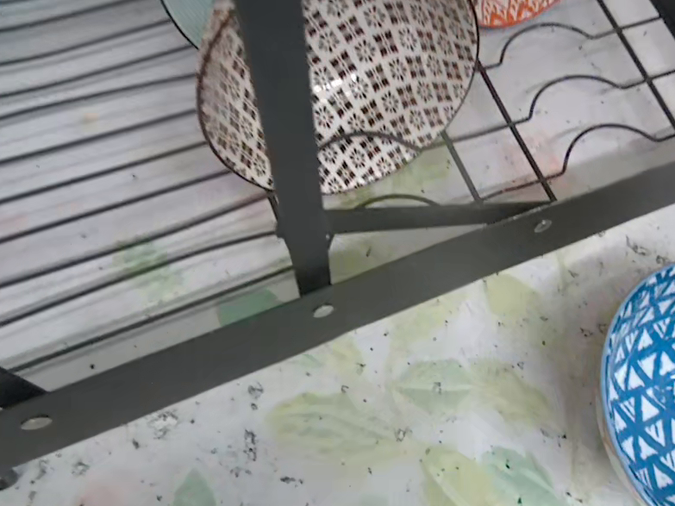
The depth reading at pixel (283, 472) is 25 cm.
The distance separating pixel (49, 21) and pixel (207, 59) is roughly 17 cm.
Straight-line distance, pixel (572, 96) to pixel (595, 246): 9 cm.
